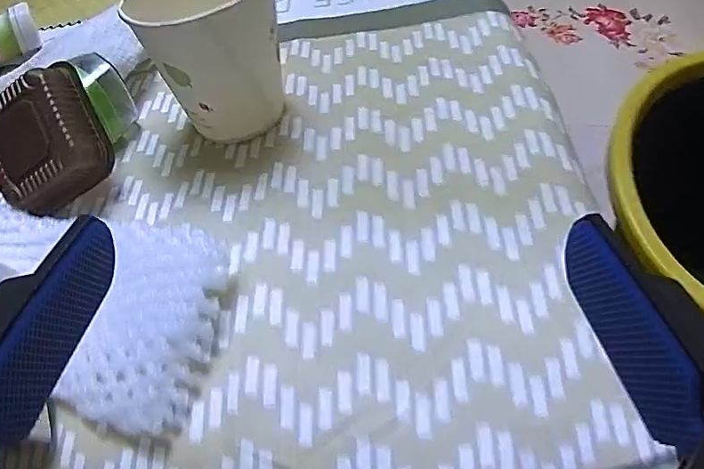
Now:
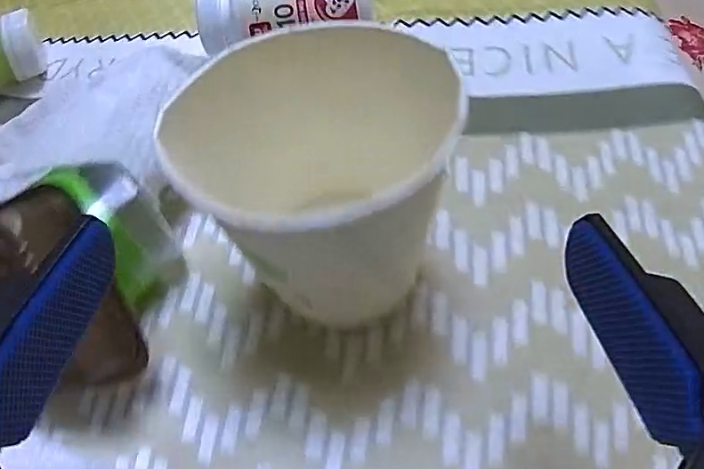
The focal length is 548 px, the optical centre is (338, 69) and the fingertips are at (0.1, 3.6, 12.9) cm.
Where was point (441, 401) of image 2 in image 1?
[296, 173]
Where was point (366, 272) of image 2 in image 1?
[243, 87]
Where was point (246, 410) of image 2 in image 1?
[176, 194]
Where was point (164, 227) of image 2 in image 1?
[127, 94]
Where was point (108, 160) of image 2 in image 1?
[91, 52]
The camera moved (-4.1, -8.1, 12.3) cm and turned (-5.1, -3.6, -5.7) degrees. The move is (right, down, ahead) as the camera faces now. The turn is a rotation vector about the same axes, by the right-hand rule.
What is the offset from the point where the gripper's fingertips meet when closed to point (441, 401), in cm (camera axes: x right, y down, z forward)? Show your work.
Same point in image 1: (296, 173)
Lens distortion: too large to triangulate
Depth: about 15.1 cm
Right of the camera: about 3.3 cm
Down from the camera: about 10.7 cm
Offset = (right, down, depth) - fingertips = (3.3, 10.7, 15.1) - (0.1, 3.6, 12.9) = (3.2, 7.1, 2.2) cm
Between the fingers? no
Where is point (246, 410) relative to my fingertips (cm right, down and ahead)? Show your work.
Same point in image 1: (176, 194)
Lens distortion: too large to triangulate
Depth: about 15.5 cm
Right of the camera: about -3.1 cm
Down from the camera: about 11.4 cm
Offset = (right, down, depth) - fingertips = (-3.1, 11.4, 15.5) - (0.1, 3.6, 12.9) = (-3.2, 7.8, 2.6) cm
Between the fingers? no
